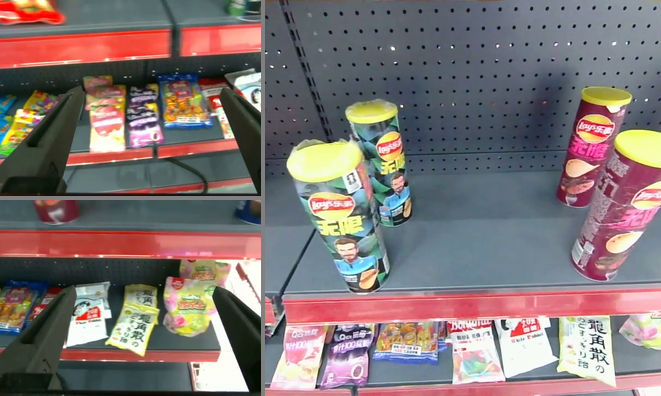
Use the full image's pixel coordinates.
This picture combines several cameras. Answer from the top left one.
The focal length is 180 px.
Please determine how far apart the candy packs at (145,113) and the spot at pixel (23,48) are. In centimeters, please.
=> 44.4 centimeters.
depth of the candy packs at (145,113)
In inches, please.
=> 24.9 inches.
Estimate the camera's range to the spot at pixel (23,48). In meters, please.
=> 0.257 meters.
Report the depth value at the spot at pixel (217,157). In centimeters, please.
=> 93.4 centimeters.
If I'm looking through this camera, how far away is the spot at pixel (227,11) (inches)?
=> 10.7 inches.
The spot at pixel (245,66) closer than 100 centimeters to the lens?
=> Yes.
